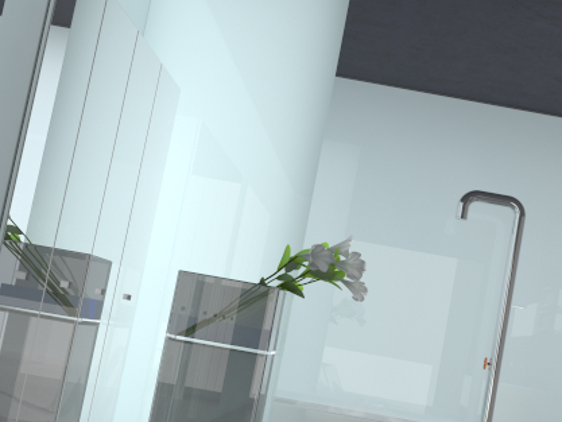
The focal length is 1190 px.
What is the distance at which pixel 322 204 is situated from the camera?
37.8 feet

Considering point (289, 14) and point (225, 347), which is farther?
point (289, 14)

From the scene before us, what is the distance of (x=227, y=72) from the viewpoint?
7804mm

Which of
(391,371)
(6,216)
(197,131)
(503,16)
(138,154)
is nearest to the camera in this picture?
(6,216)

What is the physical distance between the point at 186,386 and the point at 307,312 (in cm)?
469

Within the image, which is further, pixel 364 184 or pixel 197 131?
pixel 364 184

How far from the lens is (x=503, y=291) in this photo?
416 inches

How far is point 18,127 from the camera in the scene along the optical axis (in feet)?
14.9

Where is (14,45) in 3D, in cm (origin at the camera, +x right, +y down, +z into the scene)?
(-98, -61, 457)

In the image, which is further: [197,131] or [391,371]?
[391,371]

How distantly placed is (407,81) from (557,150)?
1.62 metres

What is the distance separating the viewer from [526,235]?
37.3 feet

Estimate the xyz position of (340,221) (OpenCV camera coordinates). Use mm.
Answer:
(573, 104, 11501)

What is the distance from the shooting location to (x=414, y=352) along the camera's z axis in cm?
1131

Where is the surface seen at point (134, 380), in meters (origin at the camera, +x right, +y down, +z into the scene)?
(-0.91, 1.06, 7.62)

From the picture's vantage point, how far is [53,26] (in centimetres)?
461

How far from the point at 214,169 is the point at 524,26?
8.82ft

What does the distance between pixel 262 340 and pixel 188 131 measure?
1.65 m

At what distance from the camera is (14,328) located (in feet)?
15.8

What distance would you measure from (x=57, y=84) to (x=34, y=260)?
716 millimetres

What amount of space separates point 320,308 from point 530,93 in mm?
2835

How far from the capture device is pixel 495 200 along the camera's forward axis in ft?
35.0

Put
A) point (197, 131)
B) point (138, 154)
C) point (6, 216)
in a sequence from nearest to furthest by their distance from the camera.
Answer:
point (6, 216), point (138, 154), point (197, 131)
